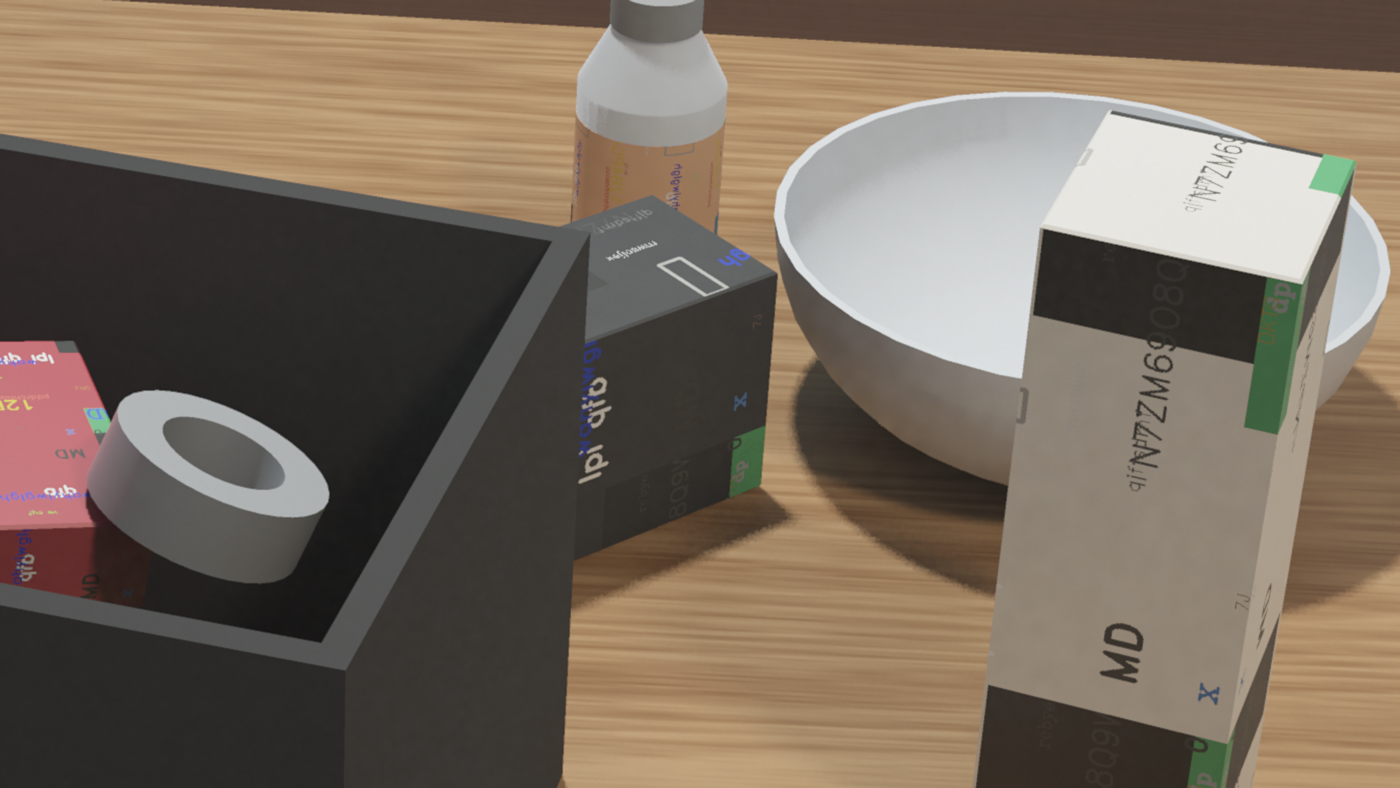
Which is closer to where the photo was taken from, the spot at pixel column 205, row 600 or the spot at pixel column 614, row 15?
The spot at pixel column 205, row 600
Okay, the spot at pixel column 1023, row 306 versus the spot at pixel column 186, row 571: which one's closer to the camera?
The spot at pixel column 186, row 571
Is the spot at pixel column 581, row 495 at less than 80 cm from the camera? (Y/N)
N
